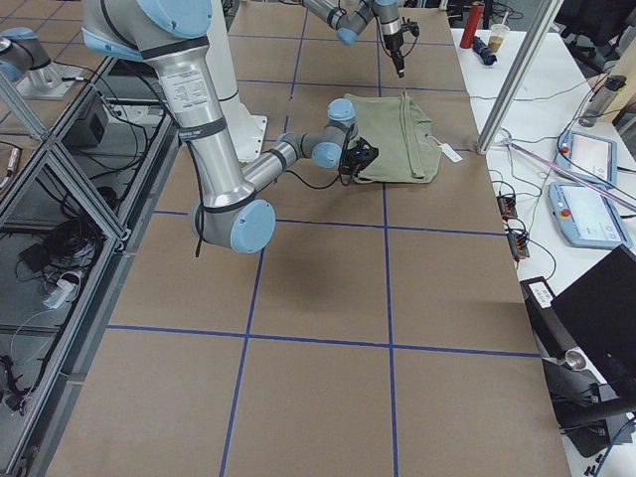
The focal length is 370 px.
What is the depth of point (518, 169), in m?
1.532
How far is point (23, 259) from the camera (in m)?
1.971
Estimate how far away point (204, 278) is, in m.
1.119
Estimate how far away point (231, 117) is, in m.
1.338
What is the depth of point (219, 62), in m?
1.166
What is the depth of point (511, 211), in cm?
137.2
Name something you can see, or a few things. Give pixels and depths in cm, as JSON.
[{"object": "clear bottle black lid", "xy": [601, 96], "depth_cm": 163.9}, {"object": "black laptop computer", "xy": [600, 305], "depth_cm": 85.8}, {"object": "dark folded umbrella", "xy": [479, 46], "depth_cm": 203.6}, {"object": "iced coffee cup", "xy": [499, 32], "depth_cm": 201.4}, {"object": "aluminium frame rail", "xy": [48, 138], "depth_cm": 154.2}, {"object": "red water bottle", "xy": [475, 15], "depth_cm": 193.6}]
